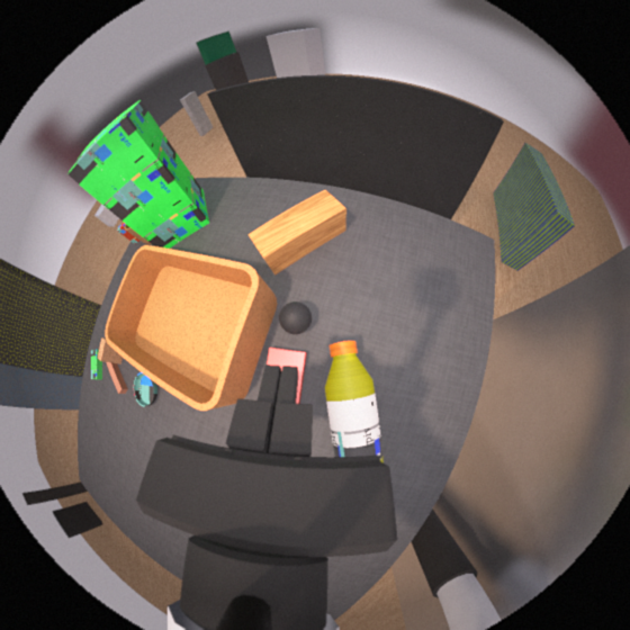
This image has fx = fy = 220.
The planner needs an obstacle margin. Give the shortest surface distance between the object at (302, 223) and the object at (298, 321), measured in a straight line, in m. roughly 0.056 meters
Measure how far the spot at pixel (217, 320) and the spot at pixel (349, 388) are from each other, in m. roughly 0.200 meters
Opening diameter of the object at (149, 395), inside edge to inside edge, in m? roughly 0.053 meters
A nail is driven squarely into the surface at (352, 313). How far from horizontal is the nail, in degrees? roughly 90 deg
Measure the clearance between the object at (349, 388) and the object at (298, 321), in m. roughly 0.034 meters
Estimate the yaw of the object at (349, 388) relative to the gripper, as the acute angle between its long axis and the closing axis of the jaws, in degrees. roughly 80 deg
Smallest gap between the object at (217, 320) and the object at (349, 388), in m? roughly 0.084 meters
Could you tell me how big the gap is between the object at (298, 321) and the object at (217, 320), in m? roughly 0.015 meters
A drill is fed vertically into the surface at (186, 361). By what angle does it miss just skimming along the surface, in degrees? roughly 90 deg
